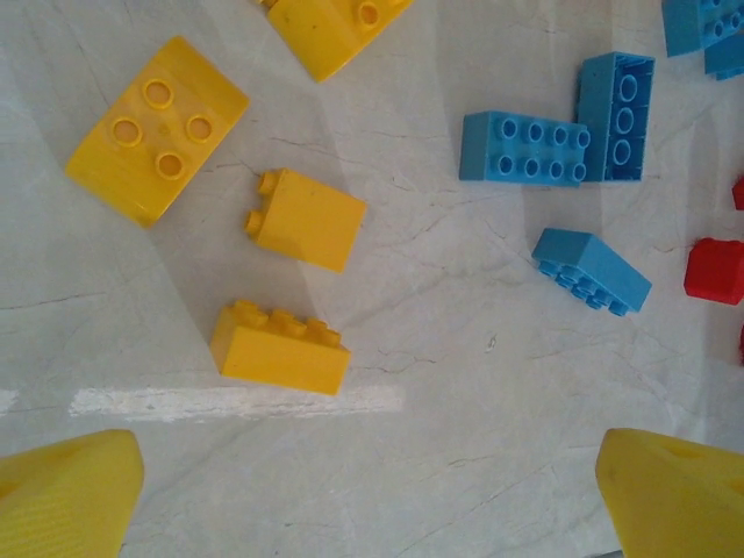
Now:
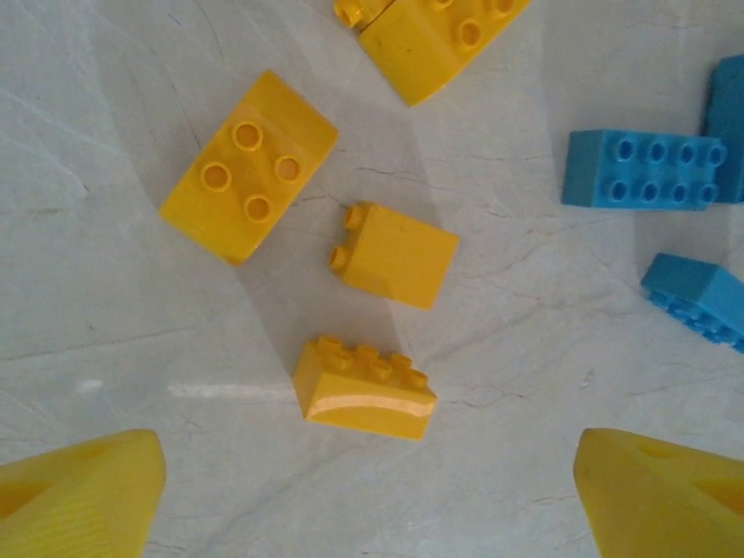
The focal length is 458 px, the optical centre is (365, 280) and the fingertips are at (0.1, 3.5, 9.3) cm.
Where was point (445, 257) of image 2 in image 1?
[354, 221]
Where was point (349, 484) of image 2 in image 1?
[269, 453]
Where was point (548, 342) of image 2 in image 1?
[453, 309]
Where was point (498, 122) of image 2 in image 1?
[399, 103]
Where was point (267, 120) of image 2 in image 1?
[178, 81]
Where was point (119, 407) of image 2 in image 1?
[19, 378]
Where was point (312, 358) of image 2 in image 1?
[228, 320]
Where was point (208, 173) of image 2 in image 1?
[117, 128]
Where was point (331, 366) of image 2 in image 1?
[247, 322]
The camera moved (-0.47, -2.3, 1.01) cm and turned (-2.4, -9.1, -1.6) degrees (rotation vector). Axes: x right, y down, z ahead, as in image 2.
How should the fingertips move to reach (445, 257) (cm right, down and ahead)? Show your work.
Match in image 1: (354, 221)
Lens distortion: small
Corrected for the turn = (354, 221) rotated by (2.4, 9.1, 1.6) degrees = (429, 201)
Shift in y = 201 - 257 = -56 px
Pixels from centre = 201 - 280 = -79 px
Depth = (focal length * move down - pixels from centre * move ahead) / shift = (458 * (-2.3) - (-79) * 1.01) / (-56) = (-1053.4 - (-79.79)) / (-56) = -973.61 / (-56) = 17.4 cm
Right of the camera = (x - centre x) * depth / focal length = (445 - 365) * 17.4 / 458 = 3.0 cm
Down from the camera = (y - centre y) * depth / focal length = (257 - 280) * 17.4 / 458 = -0.9 cm
From the fingertips = (right, down, depth) - fingertips = (3.0, -0.9, 17.4) - (0.1, 3.5, 9.3) = (2.9, -4.4, 8.1) cm
Would the fingertips close on that exact spot? no
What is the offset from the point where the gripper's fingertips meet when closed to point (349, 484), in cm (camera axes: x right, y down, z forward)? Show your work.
Match in image 1: (269, 453)
Lens distortion: small
Corrected for the turn = (269, 453) rotated by (2.4, 9.1, 1.6) degrees = (340, 426)
Shift in y = 426 - 484 = -58 px
Pixels from centre = 426 - 280 = 146 px
Depth = (focal length * move down - pixels from centre * move ahead) / shift = (458 * (-2.3) - 146 * 1.01) / (-58) = (-1053.4 - 147.46) / (-58) = -1200.86 / (-58) = 20.7 cm
Right of the camera = (x - centre x) * depth / focal length = (349 - 365) * 20.7 / 458 = -0.7 cm
Down from the camera = (y - centre y) * depth / focal length = (484 - 280) * 20.7 / 458 = 9.2 cm
From the fingertips = (right, down, depth) - fingertips = (-0.7, 9.2, 20.7) - (0.1, 3.5, 9.3) = (-0.8, 5.7, 11.4) cm
Would the fingertips close on that exact spot? no
